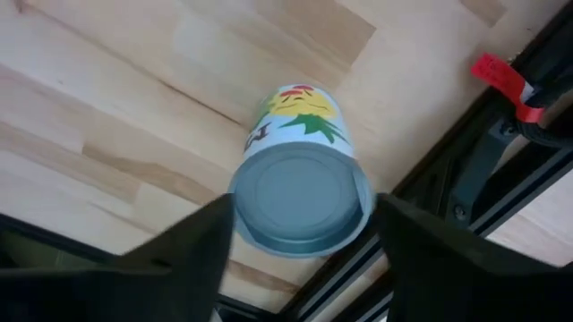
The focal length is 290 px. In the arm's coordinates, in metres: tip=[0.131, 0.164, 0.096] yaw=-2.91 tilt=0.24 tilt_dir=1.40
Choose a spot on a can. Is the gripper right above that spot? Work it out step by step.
Can: at (303, 196)
Where the gripper would land: (312, 196)
Offset right in the picture ≈ -0.004 m
Offset up in the picture ≈ -0.001 m
Picture right, in the arm's axes = (cos(yaw), sin(yaw)) = (cos(-2.91), sin(-2.91)) = (-0.973, -0.230)
Picture up, in the arm's axes = (-sin(yaw), cos(yaw)) = (0.230, -0.973)
Move = offset right × picture right + offset up × picture up = -0.004 × (-0.973, -0.230) + (-0.001) × (0.230, -0.973) = (0.004, 0.002) m
Goal = tip + move = (0.131, 0.164) + (0.004, 0.002) = (0.135, 0.166) m
Distance to move = √(0.004² + 0.002²) = 0.004 m
Lined up (within 0.02 m)? 0.004 < 0.02, so yes
